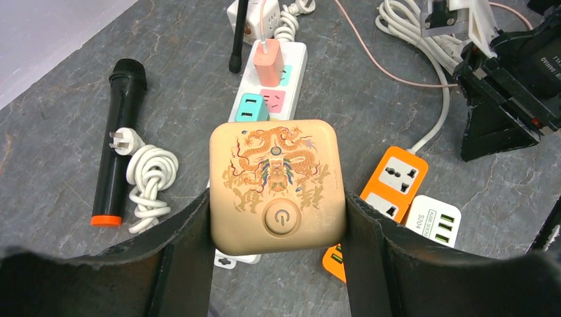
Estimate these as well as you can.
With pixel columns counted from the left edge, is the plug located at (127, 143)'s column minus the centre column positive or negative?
negative
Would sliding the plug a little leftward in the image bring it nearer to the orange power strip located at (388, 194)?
no
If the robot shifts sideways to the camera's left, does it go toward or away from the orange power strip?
away from
